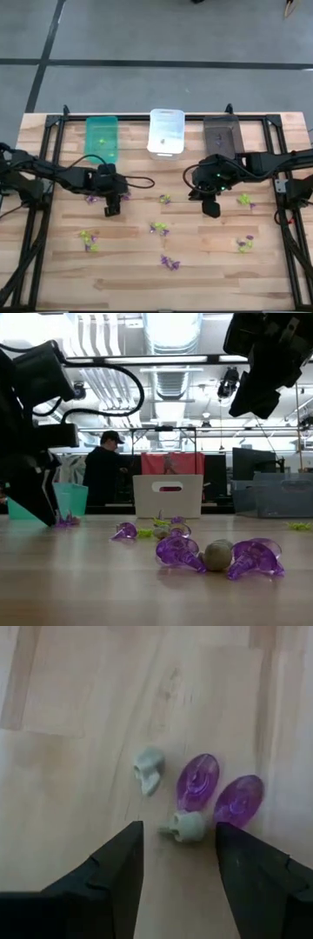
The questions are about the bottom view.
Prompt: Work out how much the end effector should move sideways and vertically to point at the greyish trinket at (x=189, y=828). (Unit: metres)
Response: right 0.003 m, up 0.004 m

